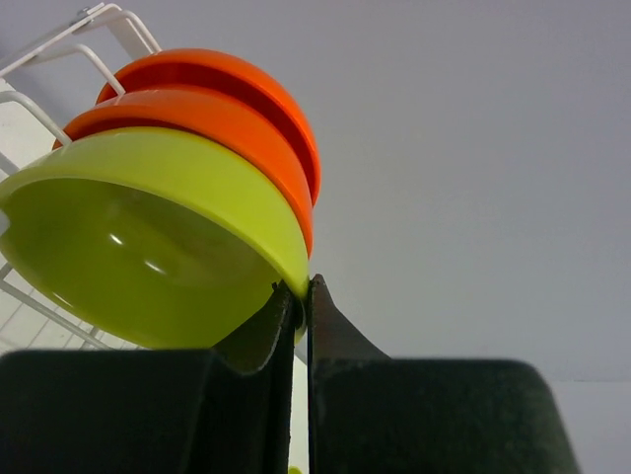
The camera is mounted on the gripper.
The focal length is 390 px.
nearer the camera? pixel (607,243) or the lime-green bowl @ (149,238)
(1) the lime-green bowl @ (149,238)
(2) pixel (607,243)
1
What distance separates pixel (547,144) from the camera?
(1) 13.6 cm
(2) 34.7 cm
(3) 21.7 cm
2
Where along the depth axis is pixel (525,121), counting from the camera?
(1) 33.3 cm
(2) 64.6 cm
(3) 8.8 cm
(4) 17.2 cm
1
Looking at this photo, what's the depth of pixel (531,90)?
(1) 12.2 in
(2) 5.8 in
1
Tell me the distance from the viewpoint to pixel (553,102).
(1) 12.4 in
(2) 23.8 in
1
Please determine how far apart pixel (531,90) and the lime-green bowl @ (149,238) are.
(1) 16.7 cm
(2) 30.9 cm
2
